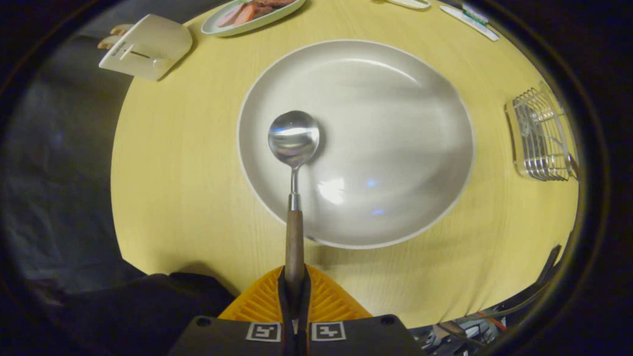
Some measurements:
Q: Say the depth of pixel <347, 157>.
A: About 0.177 m.
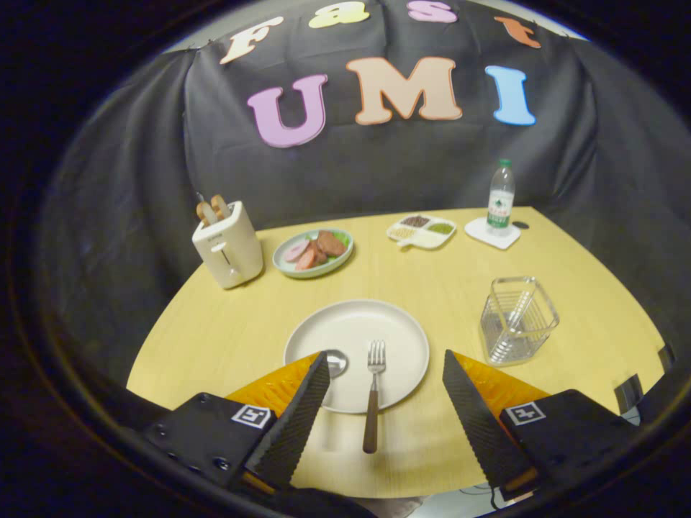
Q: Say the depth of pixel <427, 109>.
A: About 0.619 m.
